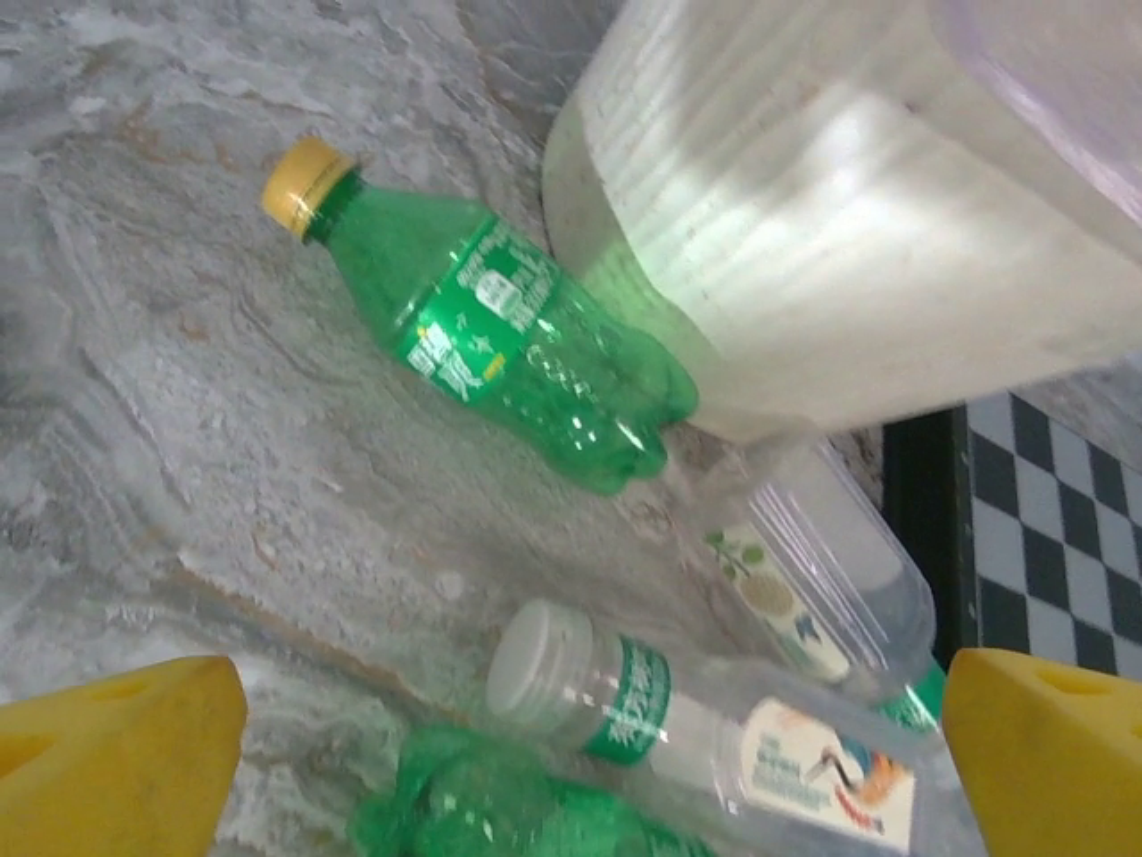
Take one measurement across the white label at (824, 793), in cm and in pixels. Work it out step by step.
Actual size ≈ 2.9 cm
Edge pixels: (814, 824), (843, 738)
Apparent size = √((843 − 814)² + (824 − 738)²) = 91 px
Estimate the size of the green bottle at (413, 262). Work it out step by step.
Actual size ≈ 15.2 cm
Edge pixels: (277, 166), (659, 436)
Apparent size = √((659 − 277)² + (436 − 166)²) = 468 px
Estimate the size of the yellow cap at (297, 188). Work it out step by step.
Actual size ≈ 2.9 cm
Edge pixels: (275, 220), (328, 146)
Apparent size = √((328 − 275)² + (220 − 146)²) = 91 px
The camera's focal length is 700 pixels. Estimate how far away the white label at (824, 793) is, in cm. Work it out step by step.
Distance from the camera = focal length × actual size / apparent size = 700 × 2.9 / 91 = 22.3 cm
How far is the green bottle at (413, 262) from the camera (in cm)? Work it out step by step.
Distance from the camera = focal length × actual size / apparent size = 700 × 15.2 / 468 = 22.7 cm
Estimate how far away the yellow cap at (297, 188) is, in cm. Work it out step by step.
Distance from the camera = focal length × actual size / apparent size = 700 × 2.9 / 91 = 22.3 cm
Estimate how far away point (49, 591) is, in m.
0.190
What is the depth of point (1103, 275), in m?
0.167
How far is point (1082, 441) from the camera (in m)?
0.429
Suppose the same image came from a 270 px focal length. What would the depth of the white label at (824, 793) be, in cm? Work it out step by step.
Distance from the camera = focal length × actual size / apparent size = 270 × 2.9 / 91 = 8.6 cm
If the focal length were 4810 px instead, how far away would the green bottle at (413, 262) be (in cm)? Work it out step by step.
Distance from the camera = focal length × actual size / apparent size = 4810 × 15.2 / 468 = 156.2 cm
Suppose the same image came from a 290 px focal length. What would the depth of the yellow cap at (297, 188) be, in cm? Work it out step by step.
Distance from the camera = focal length × actual size / apparent size = 290 × 2.9 / 91 = 9.2 cm
